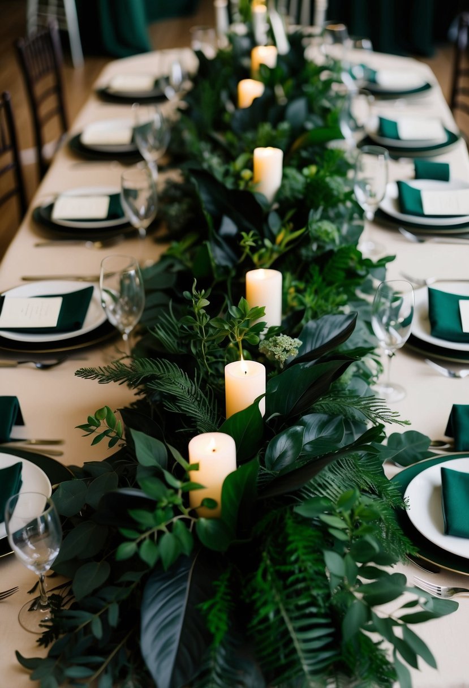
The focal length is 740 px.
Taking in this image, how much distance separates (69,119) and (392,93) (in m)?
2.88

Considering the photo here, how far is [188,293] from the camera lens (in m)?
1.04

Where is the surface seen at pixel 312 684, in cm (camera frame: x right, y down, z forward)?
(8, 33, 73)

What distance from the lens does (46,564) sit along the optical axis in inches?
35.1

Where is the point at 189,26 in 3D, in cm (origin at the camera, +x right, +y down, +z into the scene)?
(-44, -311, 728)

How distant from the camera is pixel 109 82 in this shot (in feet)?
10.0

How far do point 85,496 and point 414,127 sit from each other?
6.27 ft

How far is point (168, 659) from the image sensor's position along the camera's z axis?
771mm

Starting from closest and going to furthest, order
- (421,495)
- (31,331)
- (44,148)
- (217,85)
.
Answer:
(421,495) → (31,331) → (217,85) → (44,148)

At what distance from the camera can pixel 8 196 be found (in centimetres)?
257

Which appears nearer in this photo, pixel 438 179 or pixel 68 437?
pixel 68 437

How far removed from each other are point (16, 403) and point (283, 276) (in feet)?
1.84

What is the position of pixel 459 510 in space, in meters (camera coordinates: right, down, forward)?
(0.31, 0.23, 1.03)

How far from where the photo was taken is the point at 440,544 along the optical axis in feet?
3.25

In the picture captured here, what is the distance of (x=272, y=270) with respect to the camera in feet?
3.95

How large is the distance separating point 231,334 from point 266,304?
151 millimetres

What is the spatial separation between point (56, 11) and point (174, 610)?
20.7ft

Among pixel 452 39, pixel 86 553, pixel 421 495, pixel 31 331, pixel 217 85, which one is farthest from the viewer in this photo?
pixel 452 39

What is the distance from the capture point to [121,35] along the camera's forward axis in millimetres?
6105

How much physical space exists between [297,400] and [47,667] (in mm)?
466

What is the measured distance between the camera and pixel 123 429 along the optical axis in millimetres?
1219

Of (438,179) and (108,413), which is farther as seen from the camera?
(438,179)

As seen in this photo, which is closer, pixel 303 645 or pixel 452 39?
pixel 303 645
